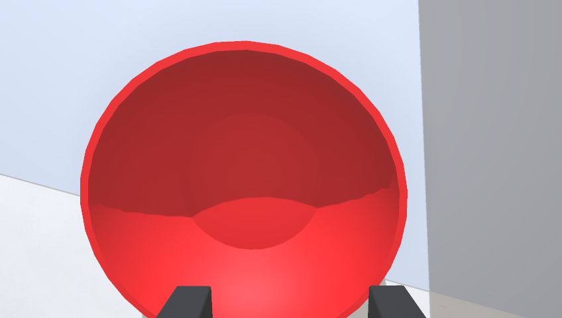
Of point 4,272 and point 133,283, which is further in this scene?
point 4,272

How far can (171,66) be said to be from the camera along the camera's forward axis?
13.5 cm

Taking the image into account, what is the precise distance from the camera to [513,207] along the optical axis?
18.5 cm

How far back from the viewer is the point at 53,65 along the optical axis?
17.1cm

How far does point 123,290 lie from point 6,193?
8.4cm

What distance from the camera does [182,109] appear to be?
0.162 m

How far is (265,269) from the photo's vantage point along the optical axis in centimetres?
18.4

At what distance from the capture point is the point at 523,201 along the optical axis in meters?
0.184

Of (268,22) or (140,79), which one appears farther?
(268,22)

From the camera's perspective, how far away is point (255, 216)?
0.183 meters

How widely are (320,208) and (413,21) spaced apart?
0.302ft

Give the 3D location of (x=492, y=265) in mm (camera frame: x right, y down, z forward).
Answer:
(106, 54, 192)

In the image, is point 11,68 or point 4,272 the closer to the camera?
point 11,68

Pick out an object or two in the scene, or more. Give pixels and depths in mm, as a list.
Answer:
- bowl [244, 185]: 179 mm

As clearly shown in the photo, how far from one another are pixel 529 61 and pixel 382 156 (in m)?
0.084

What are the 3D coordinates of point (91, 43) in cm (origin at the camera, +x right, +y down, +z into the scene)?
(-8.3, -5.1, 16.8)

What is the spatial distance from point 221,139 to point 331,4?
76 mm

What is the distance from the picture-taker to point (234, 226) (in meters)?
0.184
